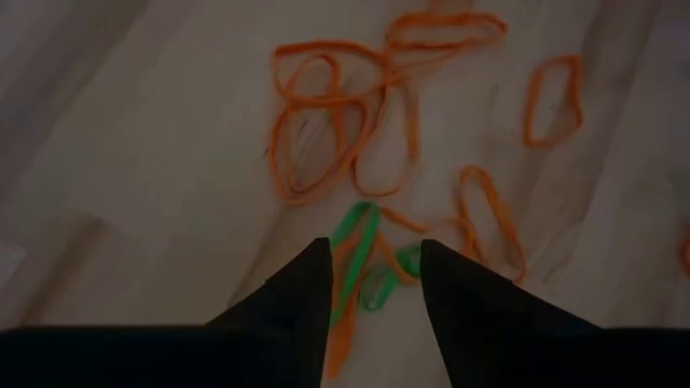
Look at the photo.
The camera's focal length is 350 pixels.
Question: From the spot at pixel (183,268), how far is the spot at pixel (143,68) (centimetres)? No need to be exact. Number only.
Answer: 10

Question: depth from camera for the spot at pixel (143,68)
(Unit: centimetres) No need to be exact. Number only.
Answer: 18

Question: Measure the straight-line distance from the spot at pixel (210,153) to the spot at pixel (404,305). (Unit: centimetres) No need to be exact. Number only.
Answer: 14

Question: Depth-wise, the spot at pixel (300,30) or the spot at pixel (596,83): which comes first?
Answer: spot at pixel (300,30)

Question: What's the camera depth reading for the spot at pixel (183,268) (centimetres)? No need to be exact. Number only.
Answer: 17

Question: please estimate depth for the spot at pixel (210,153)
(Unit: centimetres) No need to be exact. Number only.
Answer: 18

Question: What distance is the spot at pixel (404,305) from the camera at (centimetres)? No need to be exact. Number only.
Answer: 20

